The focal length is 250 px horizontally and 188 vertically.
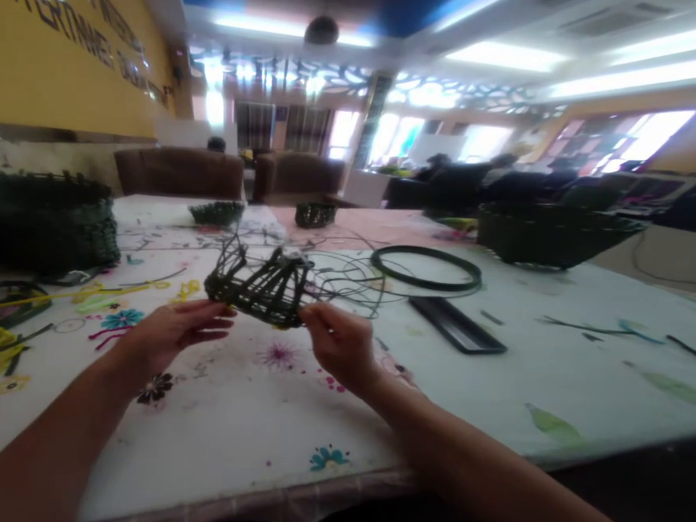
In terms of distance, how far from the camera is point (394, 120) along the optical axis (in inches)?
222.77

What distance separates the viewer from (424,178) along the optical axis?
383.0 centimetres

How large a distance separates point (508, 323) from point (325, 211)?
2.250 ft

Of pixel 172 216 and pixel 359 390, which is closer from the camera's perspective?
pixel 359 390

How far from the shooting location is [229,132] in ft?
11.35

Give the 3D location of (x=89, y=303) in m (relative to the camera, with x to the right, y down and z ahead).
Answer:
(-0.447, 0.100, 0.321)

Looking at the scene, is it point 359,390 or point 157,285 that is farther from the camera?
point 157,285

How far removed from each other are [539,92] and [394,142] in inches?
94.10

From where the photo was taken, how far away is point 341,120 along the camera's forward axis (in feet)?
16.99

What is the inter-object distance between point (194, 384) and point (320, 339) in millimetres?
186

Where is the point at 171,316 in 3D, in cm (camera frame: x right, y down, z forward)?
(-18.1, 7.7, 21.6)

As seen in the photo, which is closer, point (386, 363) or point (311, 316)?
point (311, 316)

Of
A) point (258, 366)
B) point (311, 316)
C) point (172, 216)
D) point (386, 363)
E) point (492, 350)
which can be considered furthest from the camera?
point (172, 216)

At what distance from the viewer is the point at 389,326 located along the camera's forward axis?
0.49 m

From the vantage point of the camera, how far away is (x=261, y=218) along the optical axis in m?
0.97

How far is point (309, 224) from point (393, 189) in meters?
3.08

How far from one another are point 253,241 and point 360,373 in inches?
23.58

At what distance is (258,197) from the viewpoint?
1641 millimetres

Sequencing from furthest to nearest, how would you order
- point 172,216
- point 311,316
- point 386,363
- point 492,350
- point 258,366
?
1. point 172,216
2. point 492,350
3. point 386,363
4. point 258,366
5. point 311,316

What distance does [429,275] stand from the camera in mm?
714

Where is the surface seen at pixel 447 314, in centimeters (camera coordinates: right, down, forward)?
(18.1, 14.0, 57.0)

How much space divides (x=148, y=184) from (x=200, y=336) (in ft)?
4.82

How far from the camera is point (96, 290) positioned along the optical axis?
0.35 meters
